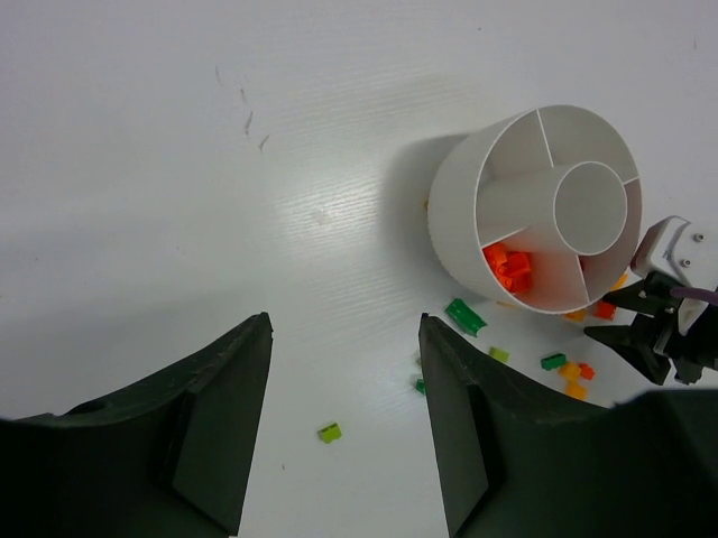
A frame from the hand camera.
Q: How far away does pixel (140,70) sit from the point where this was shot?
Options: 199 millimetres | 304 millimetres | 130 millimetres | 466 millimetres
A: 304 millimetres
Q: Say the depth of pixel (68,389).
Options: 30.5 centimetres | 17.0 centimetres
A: 30.5 centimetres
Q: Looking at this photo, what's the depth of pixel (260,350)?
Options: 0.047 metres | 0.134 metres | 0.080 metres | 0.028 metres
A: 0.134 metres
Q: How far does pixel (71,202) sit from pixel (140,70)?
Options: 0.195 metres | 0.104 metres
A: 0.104 metres
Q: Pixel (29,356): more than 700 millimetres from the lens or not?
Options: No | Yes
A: No
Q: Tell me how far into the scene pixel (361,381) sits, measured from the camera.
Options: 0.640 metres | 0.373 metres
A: 0.373 metres
